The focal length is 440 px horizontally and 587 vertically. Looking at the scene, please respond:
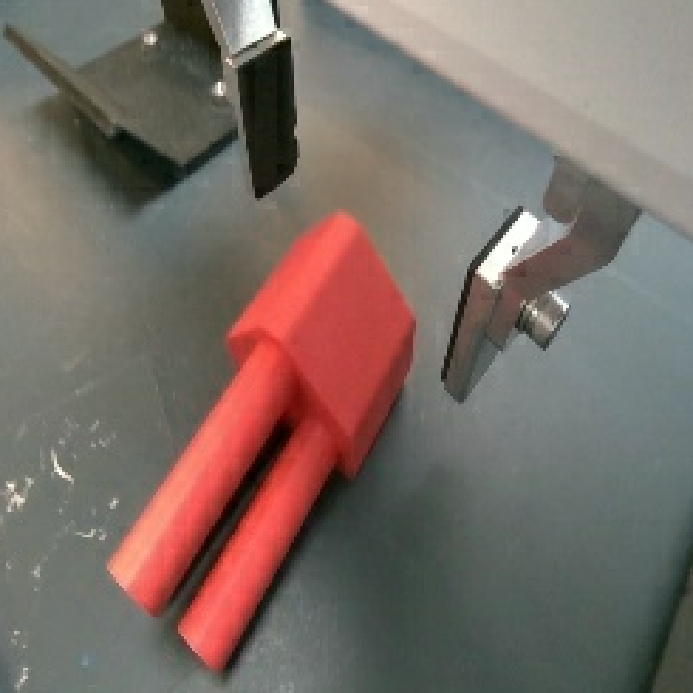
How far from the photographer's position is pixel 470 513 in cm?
15.1

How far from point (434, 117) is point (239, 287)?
0.146 m

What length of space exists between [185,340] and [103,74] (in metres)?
0.180

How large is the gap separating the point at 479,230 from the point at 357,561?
0.135 m

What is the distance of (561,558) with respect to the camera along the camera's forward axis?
0.473 feet

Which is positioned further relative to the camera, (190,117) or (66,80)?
(190,117)

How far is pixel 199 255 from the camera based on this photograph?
0.210 m

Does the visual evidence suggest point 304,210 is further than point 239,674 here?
Yes

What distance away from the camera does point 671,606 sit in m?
0.138

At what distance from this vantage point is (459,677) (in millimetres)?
128

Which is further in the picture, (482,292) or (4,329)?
(4,329)

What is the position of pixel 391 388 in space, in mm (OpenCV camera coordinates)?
(16, 11, 154)

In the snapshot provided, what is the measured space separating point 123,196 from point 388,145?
0.147m

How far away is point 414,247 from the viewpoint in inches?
8.35

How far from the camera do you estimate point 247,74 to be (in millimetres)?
142

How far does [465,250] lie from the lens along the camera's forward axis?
21.1 centimetres

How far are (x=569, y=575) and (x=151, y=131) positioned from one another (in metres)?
0.257

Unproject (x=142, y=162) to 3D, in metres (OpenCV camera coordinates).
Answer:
(-0.115, -0.078, 0.244)

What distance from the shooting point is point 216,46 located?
0.937ft

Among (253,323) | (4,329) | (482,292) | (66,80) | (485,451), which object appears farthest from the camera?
(66,80)

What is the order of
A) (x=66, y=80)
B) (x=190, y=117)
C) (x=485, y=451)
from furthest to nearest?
(x=190, y=117) → (x=66, y=80) → (x=485, y=451)

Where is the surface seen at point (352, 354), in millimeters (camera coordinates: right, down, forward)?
(2, 2, 137)

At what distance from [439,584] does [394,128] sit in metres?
0.193
